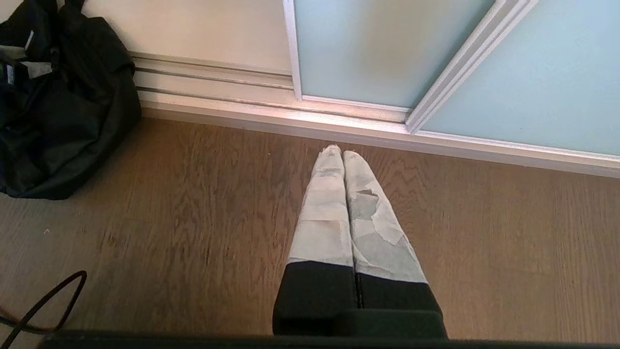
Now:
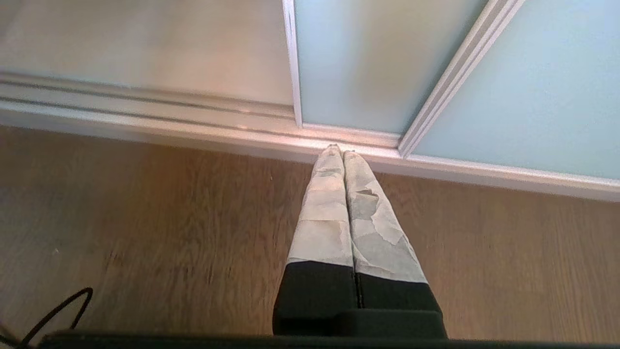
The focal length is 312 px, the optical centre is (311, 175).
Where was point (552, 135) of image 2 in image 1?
[579, 113]
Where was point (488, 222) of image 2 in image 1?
[497, 201]
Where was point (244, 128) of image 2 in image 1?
[239, 100]
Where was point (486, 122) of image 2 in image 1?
[507, 98]
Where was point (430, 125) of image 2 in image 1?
[444, 100]
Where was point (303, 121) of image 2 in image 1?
[303, 94]
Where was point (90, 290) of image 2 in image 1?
[84, 273]
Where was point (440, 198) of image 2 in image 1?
[447, 175]
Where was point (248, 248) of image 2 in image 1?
[246, 228]
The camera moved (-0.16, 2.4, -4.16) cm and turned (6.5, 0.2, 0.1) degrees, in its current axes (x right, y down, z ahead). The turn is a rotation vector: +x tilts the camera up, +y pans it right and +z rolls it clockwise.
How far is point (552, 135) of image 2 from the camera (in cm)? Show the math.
Match in image 1: (579, 113)
Lens distortion: small
Without the rotation = (579, 113) rotated by (-6.5, -0.2, -0.1) degrees = (573, 149)
Disparity in x = 573 − 552 = 21 px
Pixels from centre = 573 − 311 = 262 px
Depth = (focal length × move right − pixels from centre × move ahead) ÷ disparity = (312 × (-0.16) − 262 × (-4.16)) ÷ 21 = (-49.92 − (-1089.92)) ÷ 21 = 1040 ÷ 21 = 49.5 cm
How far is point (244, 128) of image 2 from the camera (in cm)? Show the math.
Match in image 1: (239, 100)
Lens distortion: small
Without the rotation = (239, 100) rotated by (-6.5, -0.2, -0.1) degrees = (239, 137)
Disparity in y = 137 − 128 = 9 px, too small to triangulate
Depth ≈ 67.5 cm
